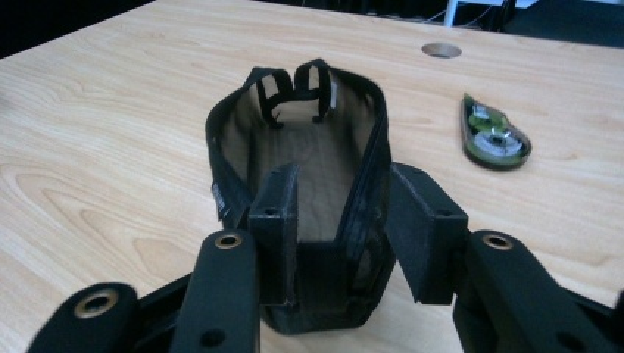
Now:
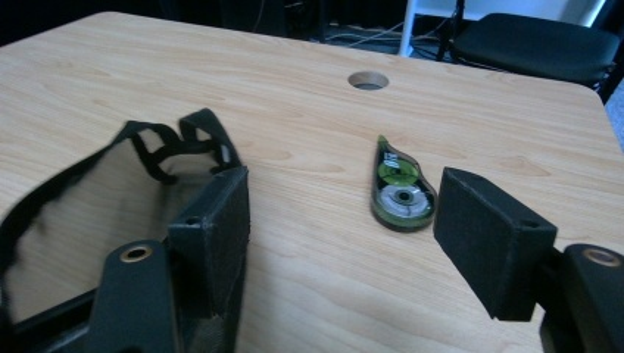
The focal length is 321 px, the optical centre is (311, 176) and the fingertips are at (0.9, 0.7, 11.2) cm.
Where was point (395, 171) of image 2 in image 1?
[484, 121]
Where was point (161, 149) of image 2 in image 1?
[275, 96]
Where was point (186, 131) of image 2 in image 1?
[298, 79]
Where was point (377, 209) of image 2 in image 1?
[473, 151]
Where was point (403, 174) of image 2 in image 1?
[493, 123]
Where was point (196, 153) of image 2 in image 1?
[304, 101]
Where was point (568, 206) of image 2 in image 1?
out of view
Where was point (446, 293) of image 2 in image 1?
[545, 218]
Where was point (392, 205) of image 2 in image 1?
[489, 145]
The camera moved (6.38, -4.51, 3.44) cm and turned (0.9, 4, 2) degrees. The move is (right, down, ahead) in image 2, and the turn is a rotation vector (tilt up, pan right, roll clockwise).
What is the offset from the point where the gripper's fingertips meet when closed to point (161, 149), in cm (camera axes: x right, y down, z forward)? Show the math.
In image 1: (275, 96)
Lens distortion: small
With the camera's turn undone = (275, 96) rotated by (-0.9, -4, -2) degrees = (250, 102)
Shift in x = 250 - 161 = 89 px
Pixels from centre = 250 - 311 = -61 px
Depth = (focal length * move right - pixels from centre * move ahead) / shift = (321 * 6.38 - (-61) * 3.44) / 89 = (2047.98 - (-209.84)) / 89 = 2257.82 / 89 = 25.4 cm
Right of the camera = (x - centre x) * depth / focal length = (161 - 311) * 25.4 / 321 = -11.9 cm
Down from the camera = (y - centre y) * depth / focal length = (149 - 176) * 25.4 / 321 = -2.1 cm
From the fingertips = (right, down, depth) - fingertips = (-11.9, -2.1, 25.4) - (0.9, 0.7, 11.2) = (-12.8, -2.8, 14.2) cm
Between the fingers? no
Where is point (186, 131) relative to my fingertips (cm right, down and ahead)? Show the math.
In image 1: (298, 79)
Lens distortion: small
With the camera's turn undone = (298, 79) rotated by (-0.9, -4, -2) degrees = (272, 85)
Shift in x = 272 - 186 = 86 px
Pixels from centre = 272 - 311 = -39 px
Depth = (focal length * move right - pixels from centre * move ahead) / shift = (321 * 6.38 - (-39) * 3.44) / 86 = (2047.98 - (-134.16)) / 86 = 2182.14 / 86 = 25.4 cm
Right of the camera = (x - centre x) * depth / focal length = (186 - 311) * 25.4 / 321 = -9.9 cm
Down from the camera = (y - centre y) * depth / focal length = (131 - 176) * 25.4 / 321 = -3.6 cm
From the fingertips = (right, down, depth) - fingertips = (-9.9, -3.6, 25.4) - (0.9, 0.7, 11.2) = (-10.8, -4.3, 14.2) cm
Between the fingers? no
